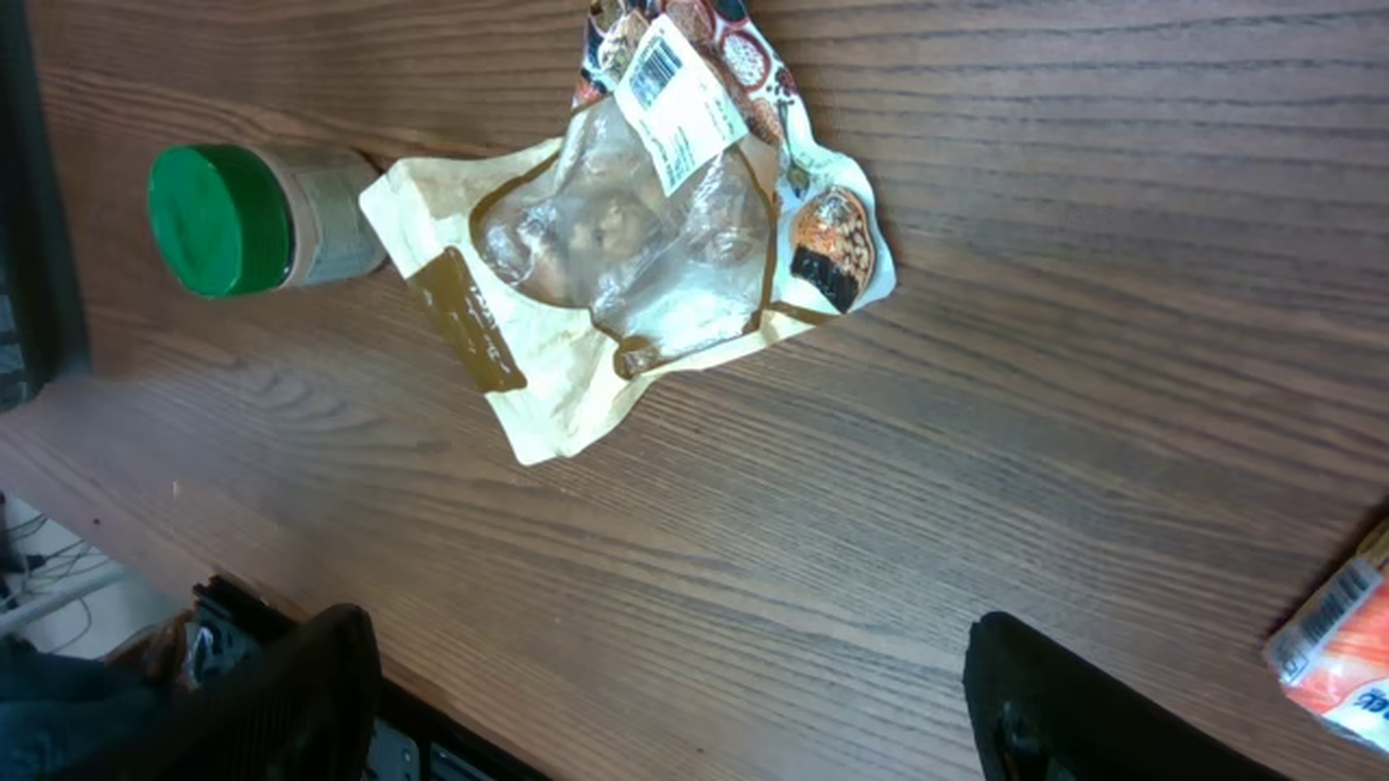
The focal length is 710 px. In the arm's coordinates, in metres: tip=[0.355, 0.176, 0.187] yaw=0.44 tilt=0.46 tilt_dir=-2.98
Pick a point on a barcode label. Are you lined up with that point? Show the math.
Barcode label: pixel (678, 87)
Going straight down, the gripper lands at: (916, 339)
Offset right in the image ≈ -0.084 m
Offset up in the image ≈ 0.087 m
Image right, in the arm's axes = (cos(yaw), sin(yaw)) = (cos(0.44), sin(0.44)) = (0.905, 0.426)
Image up, in the arm's axes = (-sin(yaw), cos(yaw)) = (-0.426, 0.905)
Move = offset right · image right + offset up · image up = -0.084 · (0.905, 0.426) + 0.087 · (-0.426, 0.905) = (-0.113, 0.043) m
New position = tip + move = (0.355, 0.176) + (-0.113, 0.043) = (0.242, 0.219) m
Length of the move = √((-0.113)² + 0.043²) = 0.121 m
Lined up (within 0.02 m)? 0.121 ≥ 0.02, so no
